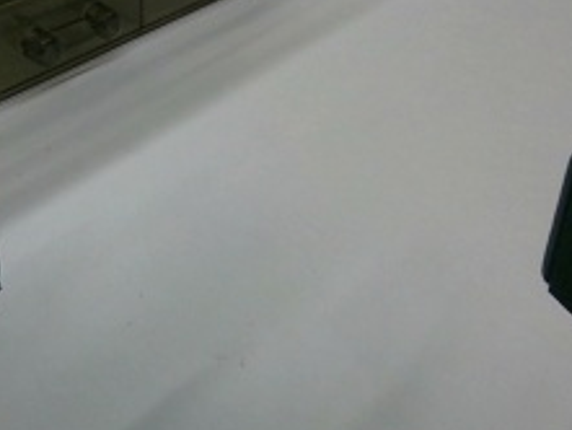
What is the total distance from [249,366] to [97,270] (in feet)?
0.159

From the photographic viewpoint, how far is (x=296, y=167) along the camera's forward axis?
0.187 m

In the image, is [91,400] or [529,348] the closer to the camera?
[91,400]

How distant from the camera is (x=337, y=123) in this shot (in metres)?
0.206

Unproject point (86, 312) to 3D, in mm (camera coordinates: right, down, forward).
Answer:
(-51, 25, 140)

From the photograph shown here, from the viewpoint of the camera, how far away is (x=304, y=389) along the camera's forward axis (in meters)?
0.137

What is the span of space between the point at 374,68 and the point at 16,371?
0.570 ft

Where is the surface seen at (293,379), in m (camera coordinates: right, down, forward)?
(0.001, 0.040, 0.139)

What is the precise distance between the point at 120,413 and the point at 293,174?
9.2 cm

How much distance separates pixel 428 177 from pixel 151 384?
0.114 m

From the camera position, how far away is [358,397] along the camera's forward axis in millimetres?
139

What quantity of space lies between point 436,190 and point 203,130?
80 millimetres

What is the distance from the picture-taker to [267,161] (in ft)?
0.612

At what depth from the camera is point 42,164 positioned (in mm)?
170

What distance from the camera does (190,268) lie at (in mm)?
154

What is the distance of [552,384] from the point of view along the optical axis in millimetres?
151

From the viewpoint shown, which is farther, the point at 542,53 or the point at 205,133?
the point at 542,53

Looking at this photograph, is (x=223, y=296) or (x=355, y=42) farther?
(x=355, y=42)

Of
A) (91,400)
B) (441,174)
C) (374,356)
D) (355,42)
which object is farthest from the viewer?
(355,42)

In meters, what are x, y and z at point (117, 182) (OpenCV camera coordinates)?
(-0.052, -0.010, 0.170)

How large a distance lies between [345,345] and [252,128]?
8.5 centimetres

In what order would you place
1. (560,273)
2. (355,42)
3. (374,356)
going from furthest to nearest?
(355,42) → (374,356) → (560,273)

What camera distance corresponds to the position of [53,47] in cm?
18.2
